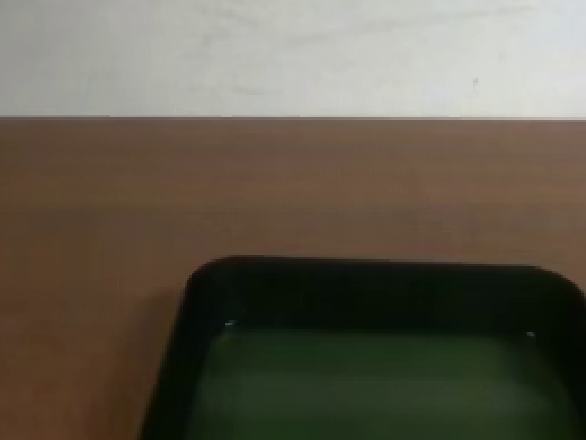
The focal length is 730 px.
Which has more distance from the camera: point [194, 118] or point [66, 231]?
Point [194, 118].
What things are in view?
A dark green tray, a brown wood-look surface and a pale wall or floor behind it are in view.
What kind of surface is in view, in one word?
Table
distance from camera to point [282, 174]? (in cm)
Its depth is about 53.5 cm.
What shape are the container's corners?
The container's corners are rounded.
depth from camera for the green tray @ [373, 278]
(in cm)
Maybe 36.7 cm.
